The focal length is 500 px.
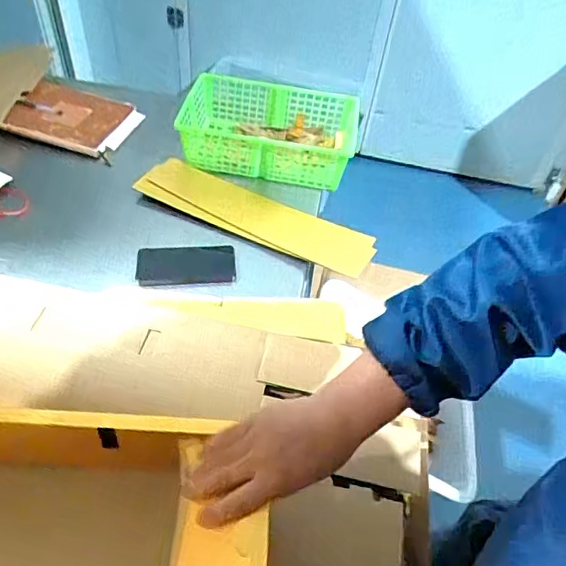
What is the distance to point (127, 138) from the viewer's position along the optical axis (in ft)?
3.303

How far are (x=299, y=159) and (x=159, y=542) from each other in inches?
25.94

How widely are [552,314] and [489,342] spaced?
0.155 ft

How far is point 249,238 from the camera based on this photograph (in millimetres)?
853

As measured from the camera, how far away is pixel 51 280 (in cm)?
80.3

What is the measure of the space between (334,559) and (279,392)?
19.0 centimetres

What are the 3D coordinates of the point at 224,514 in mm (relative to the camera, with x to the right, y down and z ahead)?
(-50, 199, 424)

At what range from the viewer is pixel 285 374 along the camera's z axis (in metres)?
0.601

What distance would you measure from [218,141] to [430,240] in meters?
1.210

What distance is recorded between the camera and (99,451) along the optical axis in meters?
0.483

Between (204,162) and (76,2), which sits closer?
(204,162)

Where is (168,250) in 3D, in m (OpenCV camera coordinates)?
(-0.190, -0.053, 0.815)

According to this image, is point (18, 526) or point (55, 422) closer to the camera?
point (55, 422)

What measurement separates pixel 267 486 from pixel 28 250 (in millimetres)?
634

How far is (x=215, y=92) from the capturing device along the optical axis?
3.352ft

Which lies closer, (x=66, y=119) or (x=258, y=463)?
(x=258, y=463)

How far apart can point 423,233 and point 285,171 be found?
3.567ft

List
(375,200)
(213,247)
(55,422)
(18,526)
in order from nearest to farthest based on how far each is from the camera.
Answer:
(55,422) → (18,526) → (213,247) → (375,200)

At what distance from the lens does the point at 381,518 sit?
50.1 cm

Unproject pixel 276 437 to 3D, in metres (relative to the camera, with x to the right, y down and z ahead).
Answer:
(-0.005, 0.133, 0.428)

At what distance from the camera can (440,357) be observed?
39.1 centimetres

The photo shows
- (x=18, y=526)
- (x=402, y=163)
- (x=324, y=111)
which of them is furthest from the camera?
(x=402, y=163)

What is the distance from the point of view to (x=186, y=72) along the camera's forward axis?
2.142 metres
